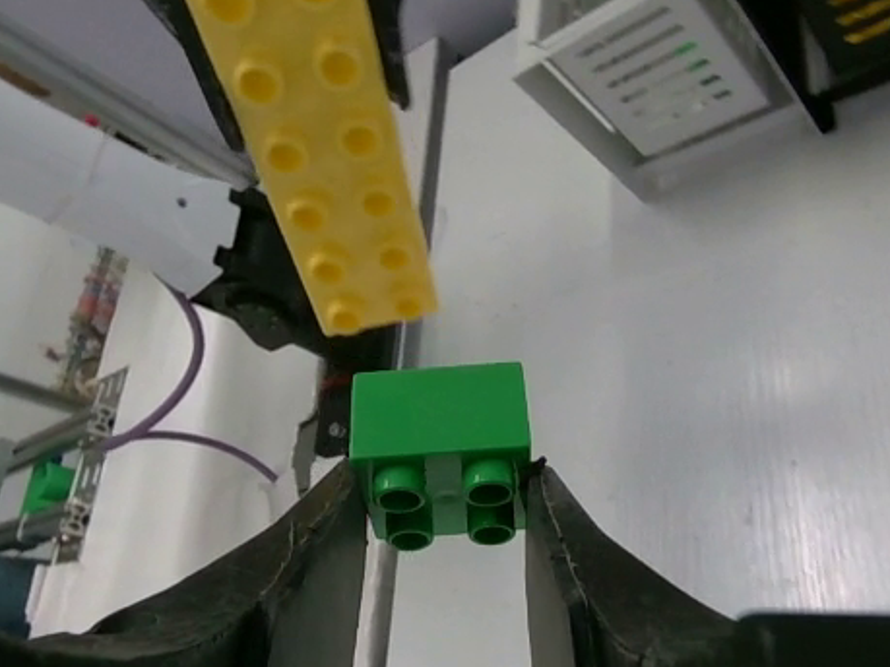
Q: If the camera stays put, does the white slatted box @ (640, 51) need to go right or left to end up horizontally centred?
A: left
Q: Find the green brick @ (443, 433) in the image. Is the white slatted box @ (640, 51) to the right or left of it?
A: right
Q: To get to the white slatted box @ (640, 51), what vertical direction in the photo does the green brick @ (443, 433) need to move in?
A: up
